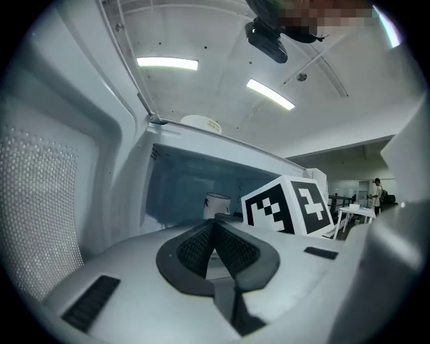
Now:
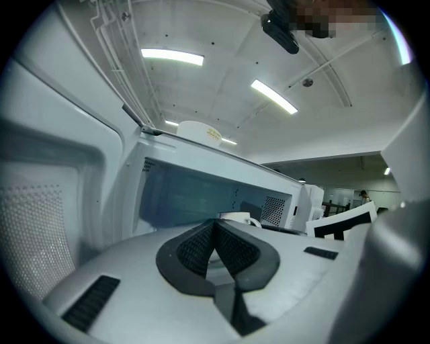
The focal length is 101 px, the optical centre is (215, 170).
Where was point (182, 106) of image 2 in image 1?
[181, 111]
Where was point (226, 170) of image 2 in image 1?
[227, 153]
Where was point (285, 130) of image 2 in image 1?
[285, 126]
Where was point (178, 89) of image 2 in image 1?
[175, 94]
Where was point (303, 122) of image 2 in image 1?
[301, 117]
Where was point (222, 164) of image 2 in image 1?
[223, 147]
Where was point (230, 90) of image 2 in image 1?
[227, 91]
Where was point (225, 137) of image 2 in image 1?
hidden
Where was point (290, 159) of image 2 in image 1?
[292, 155]
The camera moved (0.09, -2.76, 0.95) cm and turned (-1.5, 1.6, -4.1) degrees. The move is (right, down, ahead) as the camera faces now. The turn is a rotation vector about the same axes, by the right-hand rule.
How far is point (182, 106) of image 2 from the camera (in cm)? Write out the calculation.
Match in image 1: (181, 111)
Lens distortion: too large to triangulate
Estimated depth ≈ 405.8 cm
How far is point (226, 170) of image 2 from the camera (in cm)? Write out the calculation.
Match in image 1: (227, 153)
Lens distortion: small
Without the rotation = (227, 153) rotated by (1.5, -1.6, 4.1) degrees = (225, 151)
Shift in y = 151 − 170 = -19 px
Pixels from centre = 151 − 170 = -19 px
Depth = (focal length × move down − pixels from centre × move ahead) / shift = (101 × (-2.76) − (-19) × 0.95) / (-19) = (-278.76 − (-18.05)) / (-19) = -260.71 / (-19) = 13.7 cm
